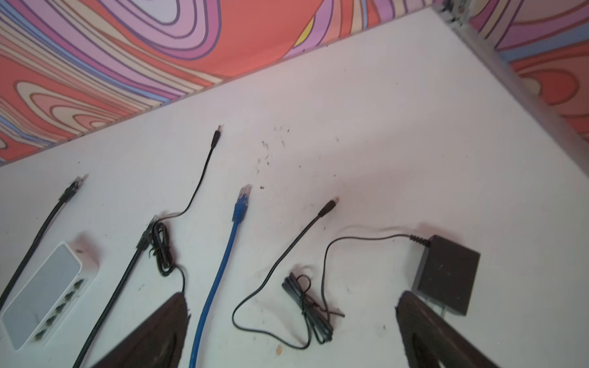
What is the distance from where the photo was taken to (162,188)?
0.33 m

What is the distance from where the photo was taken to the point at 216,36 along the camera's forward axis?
368mm

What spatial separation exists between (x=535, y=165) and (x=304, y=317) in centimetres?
26.8

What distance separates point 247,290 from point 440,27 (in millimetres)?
431

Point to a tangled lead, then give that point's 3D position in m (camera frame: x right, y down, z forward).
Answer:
(310, 306), at (0.015, 0.107, 0.209)

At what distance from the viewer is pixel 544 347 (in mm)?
174

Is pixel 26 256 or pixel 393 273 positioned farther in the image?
pixel 26 256

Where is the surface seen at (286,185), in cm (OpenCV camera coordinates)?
(-1.2, 0.2, 28.1)

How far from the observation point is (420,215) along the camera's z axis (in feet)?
0.76

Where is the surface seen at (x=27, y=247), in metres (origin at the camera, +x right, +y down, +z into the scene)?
(-0.425, 0.094, 0.341)

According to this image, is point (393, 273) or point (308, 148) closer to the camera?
point (393, 273)

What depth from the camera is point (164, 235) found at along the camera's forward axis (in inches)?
10.97

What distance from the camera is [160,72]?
1.310 ft

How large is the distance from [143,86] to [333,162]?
395 mm

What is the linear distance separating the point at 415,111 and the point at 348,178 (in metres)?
0.12

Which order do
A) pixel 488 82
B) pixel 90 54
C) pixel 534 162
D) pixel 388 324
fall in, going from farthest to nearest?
1. pixel 90 54
2. pixel 488 82
3. pixel 534 162
4. pixel 388 324

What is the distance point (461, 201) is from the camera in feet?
0.75

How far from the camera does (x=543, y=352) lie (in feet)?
0.57
